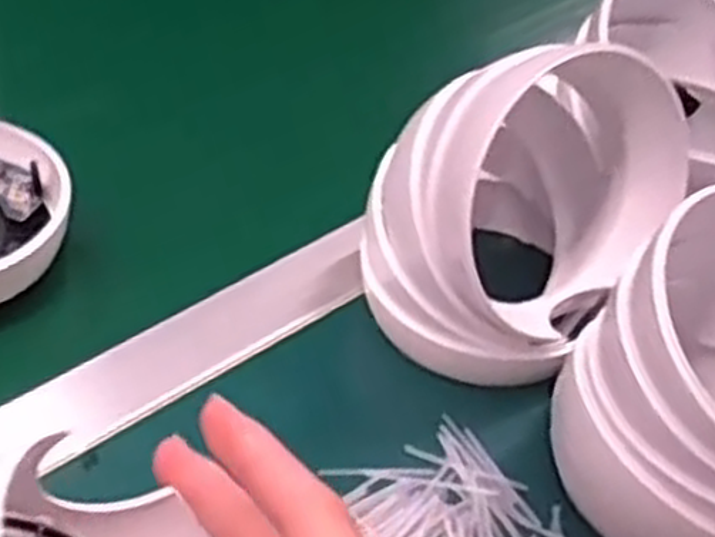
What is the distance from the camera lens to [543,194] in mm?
521

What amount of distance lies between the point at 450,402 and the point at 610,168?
0.437 ft

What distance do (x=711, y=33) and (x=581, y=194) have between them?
0.420 ft

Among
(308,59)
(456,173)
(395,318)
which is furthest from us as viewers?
(308,59)

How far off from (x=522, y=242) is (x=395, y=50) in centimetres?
130.8

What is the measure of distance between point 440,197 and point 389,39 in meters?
1.411

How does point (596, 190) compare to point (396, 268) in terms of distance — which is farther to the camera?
point (596, 190)

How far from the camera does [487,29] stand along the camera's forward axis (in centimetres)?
178.8

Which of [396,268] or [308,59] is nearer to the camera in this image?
[396,268]

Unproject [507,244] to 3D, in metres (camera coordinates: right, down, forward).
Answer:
(0.073, -0.011, 0.526)

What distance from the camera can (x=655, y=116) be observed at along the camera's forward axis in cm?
45.7

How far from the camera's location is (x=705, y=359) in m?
0.453

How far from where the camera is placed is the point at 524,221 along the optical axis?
529mm

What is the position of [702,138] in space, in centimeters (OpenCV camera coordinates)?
(18.6, -6.9, 59.7)

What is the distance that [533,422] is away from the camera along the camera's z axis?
0.438 metres

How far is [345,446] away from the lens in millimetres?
443

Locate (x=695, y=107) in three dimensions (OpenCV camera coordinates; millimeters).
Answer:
(180, -85, 592)

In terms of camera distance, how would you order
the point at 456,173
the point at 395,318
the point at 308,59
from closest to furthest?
the point at 456,173 < the point at 395,318 < the point at 308,59

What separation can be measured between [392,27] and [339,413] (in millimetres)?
1397

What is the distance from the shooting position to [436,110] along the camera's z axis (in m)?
0.437

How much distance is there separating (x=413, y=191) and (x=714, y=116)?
0.234 m

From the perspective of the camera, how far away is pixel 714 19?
559mm

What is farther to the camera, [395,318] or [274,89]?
[274,89]
